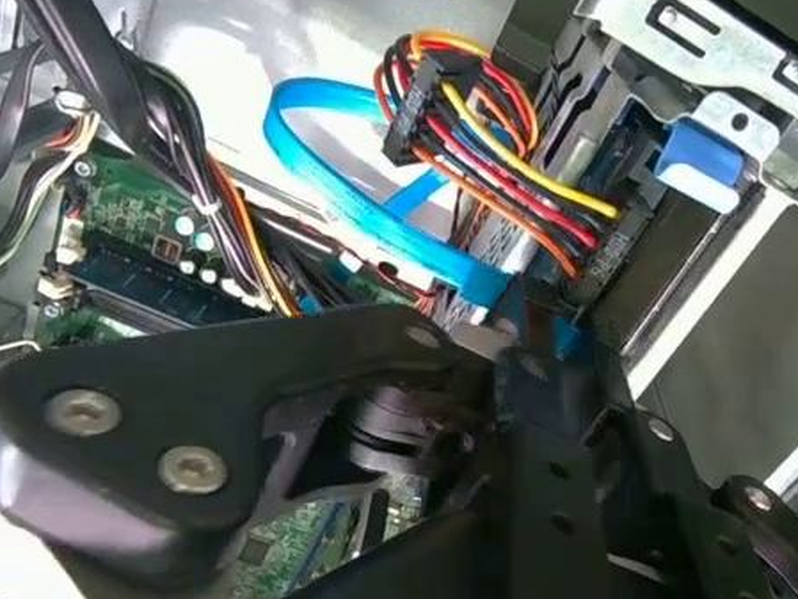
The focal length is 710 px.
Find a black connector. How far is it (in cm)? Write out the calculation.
Location: (457, 68)
Endpoints: (402, 164), (457, 54)
Size in pixels = sqrt((457 - 402)**2 + (164 - 54)**2) = 123 px
Actual size ~ 2.4 cm
Distance from the camera = focal length * actual size / size in pixels = 710 * 2.4 / 123 = 13.9 cm
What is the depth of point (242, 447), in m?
0.074
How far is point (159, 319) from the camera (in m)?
0.289
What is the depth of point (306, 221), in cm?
26.4
